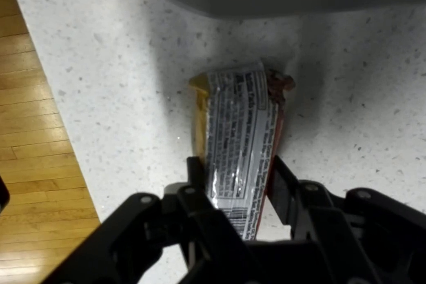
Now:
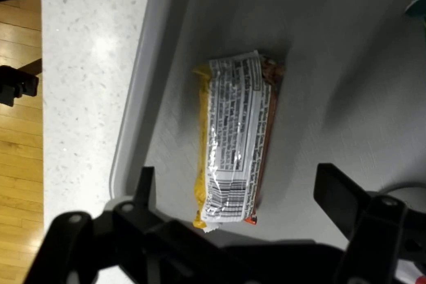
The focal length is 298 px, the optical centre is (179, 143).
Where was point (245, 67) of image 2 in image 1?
moved
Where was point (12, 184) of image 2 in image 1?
[81, 195]
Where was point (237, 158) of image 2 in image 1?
moved
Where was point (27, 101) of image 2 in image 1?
hidden
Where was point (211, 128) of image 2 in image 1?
moved
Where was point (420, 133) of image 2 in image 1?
out of view
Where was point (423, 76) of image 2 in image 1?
out of view
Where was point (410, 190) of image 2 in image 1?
out of view
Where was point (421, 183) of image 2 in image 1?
out of view
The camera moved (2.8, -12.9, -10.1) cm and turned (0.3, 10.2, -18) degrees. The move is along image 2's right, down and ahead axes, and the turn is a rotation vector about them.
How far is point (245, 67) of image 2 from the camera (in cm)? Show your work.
Same point in image 1: it moved, so can't triangulate
Depth by eye ≈ 16.5 cm
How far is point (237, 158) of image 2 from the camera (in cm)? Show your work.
Same point in image 1: it moved, so can't triangulate
Depth by eye ≈ 17.8 cm
